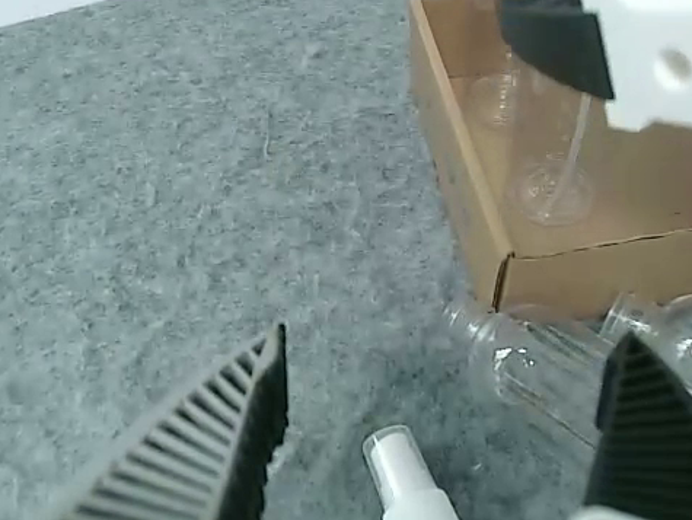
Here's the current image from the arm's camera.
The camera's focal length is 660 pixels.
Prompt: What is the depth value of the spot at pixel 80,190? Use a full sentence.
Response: The camera's distance to the spot at pixel 80,190 comes out to 12.6 inches.

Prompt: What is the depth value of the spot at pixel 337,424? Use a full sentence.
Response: The camera's distance to the spot at pixel 337,424 comes out to 9.3 inches.

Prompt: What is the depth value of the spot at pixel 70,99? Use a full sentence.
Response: The camera's distance to the spot at pixel 70,99 comes out to 14.3 inches.

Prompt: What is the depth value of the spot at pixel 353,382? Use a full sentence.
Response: The camera's distance to the spot at pixel 353,382 comes out to 9.7 inches.

